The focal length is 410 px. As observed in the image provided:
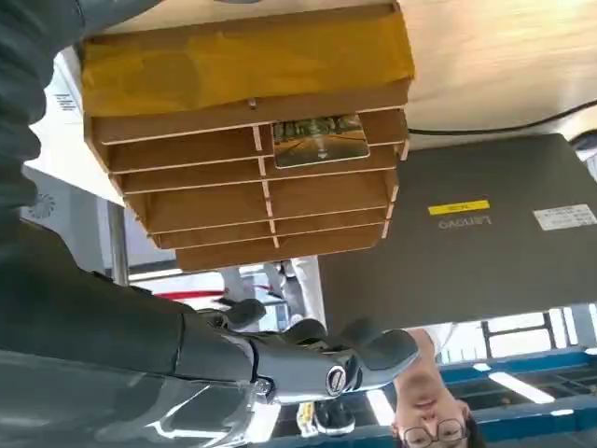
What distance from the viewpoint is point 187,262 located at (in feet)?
1.247

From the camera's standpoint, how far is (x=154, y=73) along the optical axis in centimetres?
25.1

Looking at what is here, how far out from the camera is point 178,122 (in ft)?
0.810

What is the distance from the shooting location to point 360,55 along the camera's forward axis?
253 mm

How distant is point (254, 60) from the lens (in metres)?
0.251

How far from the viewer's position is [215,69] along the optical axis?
250 millimetres

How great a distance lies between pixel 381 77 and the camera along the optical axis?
25.0cm

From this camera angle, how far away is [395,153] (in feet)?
0.995

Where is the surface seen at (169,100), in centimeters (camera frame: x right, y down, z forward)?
(-7.9, -7.6, 24.9)

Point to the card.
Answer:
[321,139]
